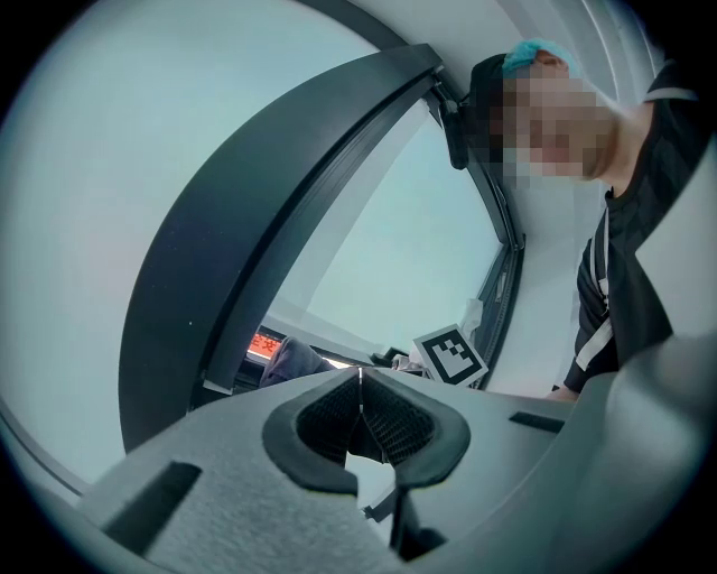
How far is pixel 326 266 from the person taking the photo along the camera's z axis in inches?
14.53

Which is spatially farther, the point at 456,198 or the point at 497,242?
the point at 497,242

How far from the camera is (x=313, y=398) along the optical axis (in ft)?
0.222

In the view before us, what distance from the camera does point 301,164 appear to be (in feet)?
0.420

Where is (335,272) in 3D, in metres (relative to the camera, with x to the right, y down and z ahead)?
(-0.054, -0.030, 0.383)

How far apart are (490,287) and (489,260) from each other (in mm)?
133

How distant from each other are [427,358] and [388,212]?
14.20 inches

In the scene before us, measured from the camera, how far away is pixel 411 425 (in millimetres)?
62

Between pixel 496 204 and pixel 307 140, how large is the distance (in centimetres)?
75.1

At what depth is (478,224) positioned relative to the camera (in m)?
0.597

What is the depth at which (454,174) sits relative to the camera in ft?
1.536

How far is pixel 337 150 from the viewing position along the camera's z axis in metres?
0.160

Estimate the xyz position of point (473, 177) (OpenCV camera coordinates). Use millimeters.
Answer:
(424, -402, 494)

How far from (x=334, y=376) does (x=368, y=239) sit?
35.1 centimetres

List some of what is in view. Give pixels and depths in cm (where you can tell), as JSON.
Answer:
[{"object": "grey cloth", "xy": [294, 361]}, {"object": "marker cube", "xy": [450, 353], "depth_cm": 15.7}]

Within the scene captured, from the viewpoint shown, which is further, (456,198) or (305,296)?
(456,198)

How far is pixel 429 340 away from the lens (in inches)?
6.57

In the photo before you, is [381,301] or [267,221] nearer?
[267,221]
